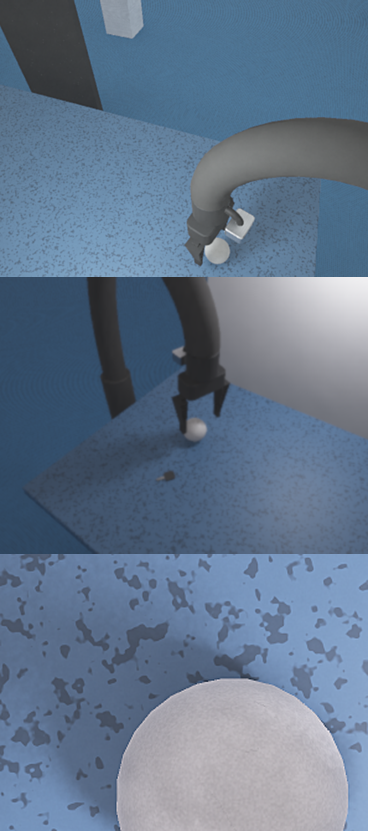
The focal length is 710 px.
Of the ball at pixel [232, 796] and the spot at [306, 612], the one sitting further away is the spot at [306, 612].
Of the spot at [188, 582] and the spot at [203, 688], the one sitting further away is the spot at [188, 582].
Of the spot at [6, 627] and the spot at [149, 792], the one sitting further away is the spot at [6, 627].
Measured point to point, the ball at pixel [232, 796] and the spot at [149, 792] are 1.9 cm apart.
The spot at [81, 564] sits 20.9 cm from the camera.
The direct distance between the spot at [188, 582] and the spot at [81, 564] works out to 3.2 cm.
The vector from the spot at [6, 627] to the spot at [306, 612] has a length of 8.7 cm.
